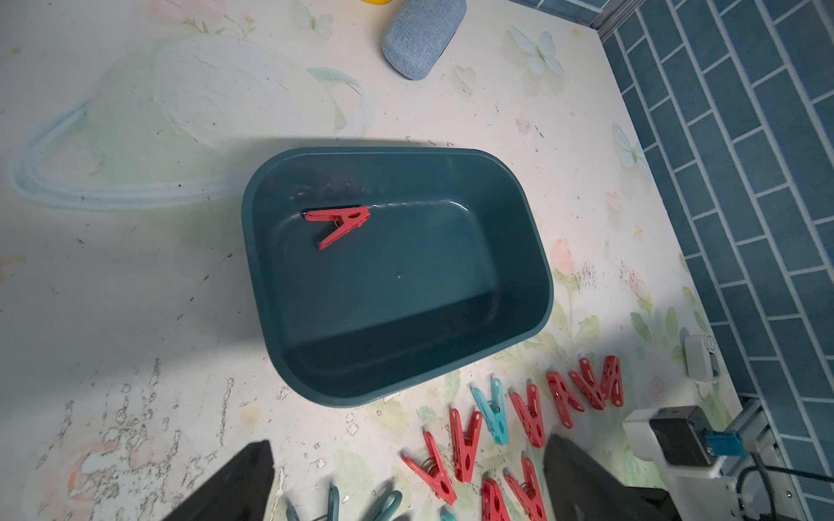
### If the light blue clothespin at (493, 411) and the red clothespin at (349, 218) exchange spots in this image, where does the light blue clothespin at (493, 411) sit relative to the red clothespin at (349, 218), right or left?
left

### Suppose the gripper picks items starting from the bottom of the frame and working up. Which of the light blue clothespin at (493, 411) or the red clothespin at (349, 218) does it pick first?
the light blue clothespin

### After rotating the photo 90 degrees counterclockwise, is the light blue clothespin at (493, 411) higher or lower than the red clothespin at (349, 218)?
higher

